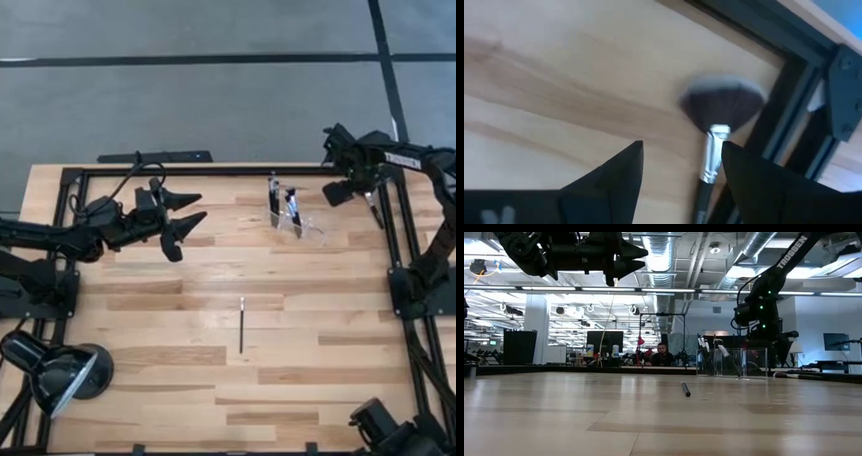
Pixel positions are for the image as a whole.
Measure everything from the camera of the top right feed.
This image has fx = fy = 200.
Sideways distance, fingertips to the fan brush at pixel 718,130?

right: 3.0 centimeters

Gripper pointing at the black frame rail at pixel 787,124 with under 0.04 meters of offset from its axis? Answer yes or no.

no

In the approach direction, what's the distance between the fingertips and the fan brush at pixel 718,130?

3.8 centimeters

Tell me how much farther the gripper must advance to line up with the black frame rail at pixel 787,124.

4.4 centimeters

